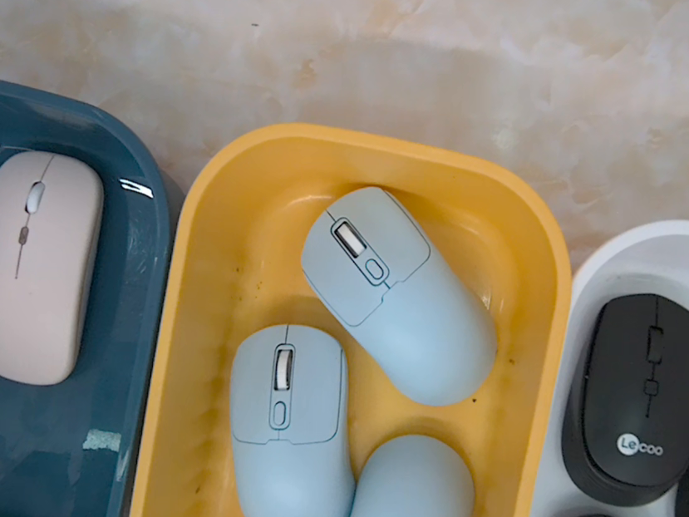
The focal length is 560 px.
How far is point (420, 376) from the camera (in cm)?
26.4
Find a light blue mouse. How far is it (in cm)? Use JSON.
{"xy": [291, 374], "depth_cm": 26.6}
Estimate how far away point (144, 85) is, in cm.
29.5
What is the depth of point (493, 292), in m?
0.287
